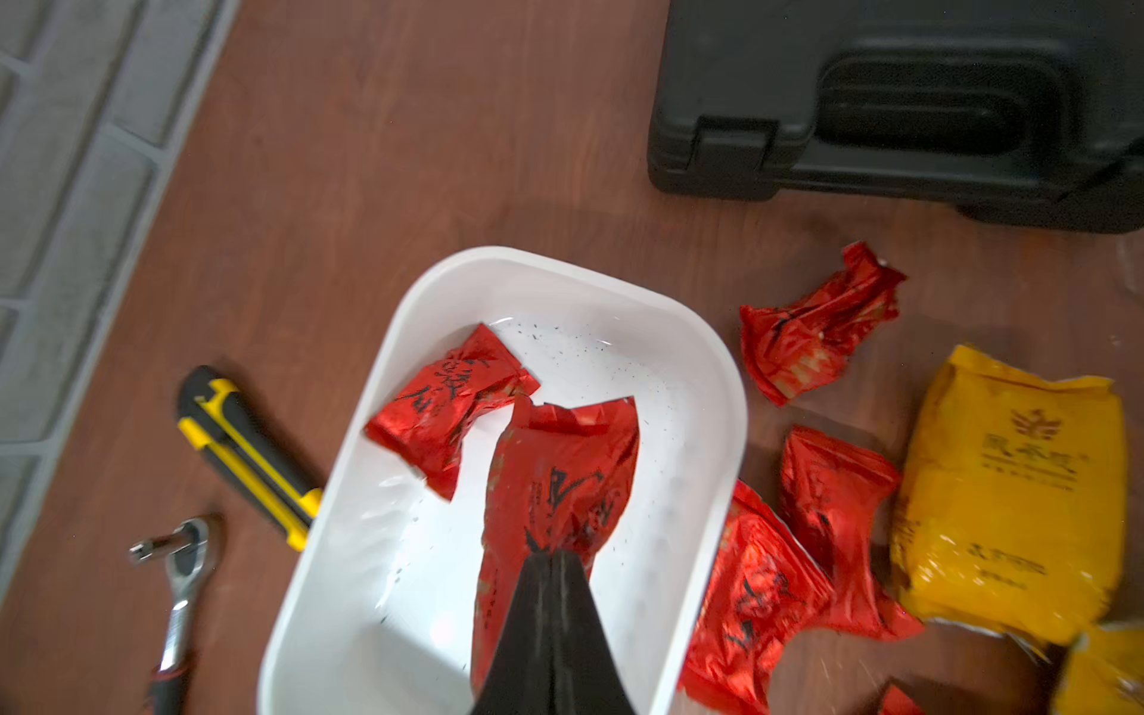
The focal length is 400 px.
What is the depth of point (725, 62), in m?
0.182
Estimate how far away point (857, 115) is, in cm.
19.3
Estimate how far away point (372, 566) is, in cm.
22.6
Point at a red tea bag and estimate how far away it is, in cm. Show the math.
Location: (471, 383)
Opposite edges: (408, 463), (503, 345)
Size in the image = sqrt((503 - 408)^2 + (463 - 345)^2) = 151 px
True size: about 8.0 cm
Distance from the camera = focal length * true size / size in the image = 400 * 8.0 / 151 = 21.2 cm
